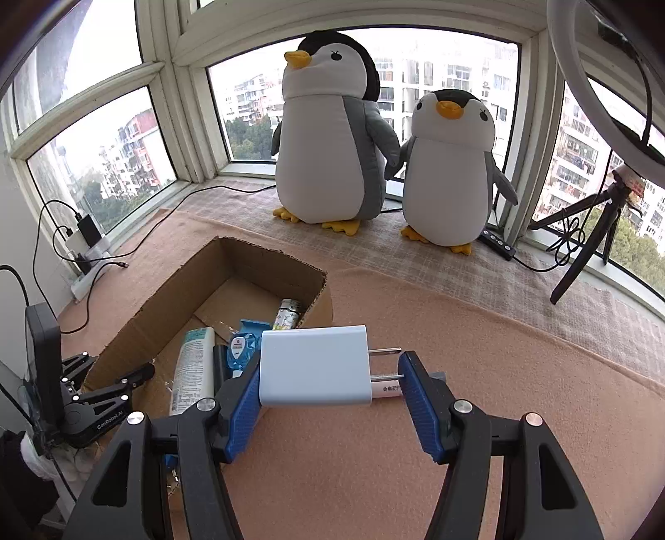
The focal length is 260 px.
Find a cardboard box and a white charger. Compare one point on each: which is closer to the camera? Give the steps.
Cardboard box: pixel (234, 280), depth ≈ 31.7 cm
White charger: pixel (308, 366), depth ≈ 10.0 cm
Comparison: 10.0 < 31.7
Answer: white charger
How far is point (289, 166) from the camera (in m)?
0.341
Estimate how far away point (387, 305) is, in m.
0.278
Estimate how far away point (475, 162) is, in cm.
23.6
